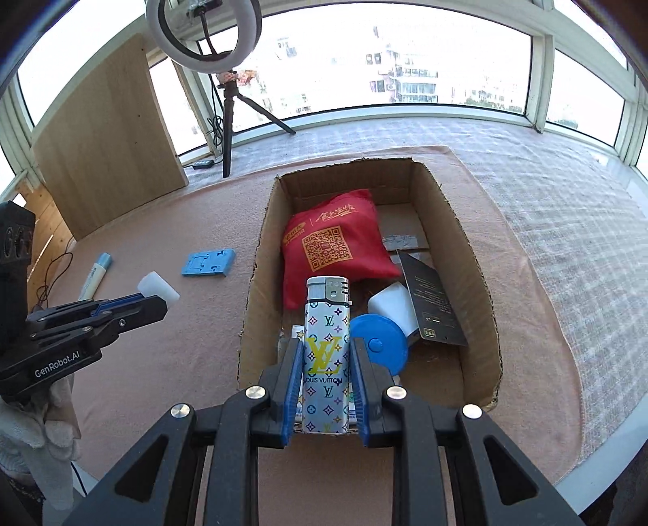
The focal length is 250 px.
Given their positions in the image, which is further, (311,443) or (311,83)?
(311,83)

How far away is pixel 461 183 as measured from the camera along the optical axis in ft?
1.018

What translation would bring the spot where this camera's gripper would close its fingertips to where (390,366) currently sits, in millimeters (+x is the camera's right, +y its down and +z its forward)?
(43, 21, 28)

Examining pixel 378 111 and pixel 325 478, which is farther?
pixel 378 111

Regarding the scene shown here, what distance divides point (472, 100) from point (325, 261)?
662 millimetres

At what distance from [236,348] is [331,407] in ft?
0.496

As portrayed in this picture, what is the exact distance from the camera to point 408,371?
184mm

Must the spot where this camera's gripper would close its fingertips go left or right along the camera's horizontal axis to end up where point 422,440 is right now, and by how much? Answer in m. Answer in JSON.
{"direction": "right", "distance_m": 0.025}

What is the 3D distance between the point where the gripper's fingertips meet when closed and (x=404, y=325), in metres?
0.076

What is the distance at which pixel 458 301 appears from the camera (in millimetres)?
189

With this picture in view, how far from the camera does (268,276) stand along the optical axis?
0.713ft

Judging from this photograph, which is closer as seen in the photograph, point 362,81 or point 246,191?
point 246,191

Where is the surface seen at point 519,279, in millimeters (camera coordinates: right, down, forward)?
(211, -1, 212)

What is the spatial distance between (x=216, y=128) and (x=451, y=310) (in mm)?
559

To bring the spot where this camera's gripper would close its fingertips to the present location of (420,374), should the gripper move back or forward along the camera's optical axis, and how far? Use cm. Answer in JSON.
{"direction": "forward", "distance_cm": 5.2}

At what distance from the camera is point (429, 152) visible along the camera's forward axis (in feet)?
1.210

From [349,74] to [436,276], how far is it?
1.730ft

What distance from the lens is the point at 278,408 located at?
0.072 m

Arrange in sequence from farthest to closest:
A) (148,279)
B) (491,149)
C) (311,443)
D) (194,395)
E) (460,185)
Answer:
(491,149) > (460,185) > (194,395) > (311,443) > (148,279)

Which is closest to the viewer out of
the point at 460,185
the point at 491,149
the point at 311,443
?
the point at 311,443

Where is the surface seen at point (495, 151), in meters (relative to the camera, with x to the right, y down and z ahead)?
(0.339, -0.258, 0.364)

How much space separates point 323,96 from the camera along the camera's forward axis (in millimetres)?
478

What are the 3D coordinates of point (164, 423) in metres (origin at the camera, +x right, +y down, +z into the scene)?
(-0.050, 0.044, 0.056)

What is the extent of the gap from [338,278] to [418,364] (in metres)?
0.110

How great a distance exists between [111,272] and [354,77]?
26.67 inches

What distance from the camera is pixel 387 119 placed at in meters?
0.485

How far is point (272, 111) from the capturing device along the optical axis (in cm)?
49.8
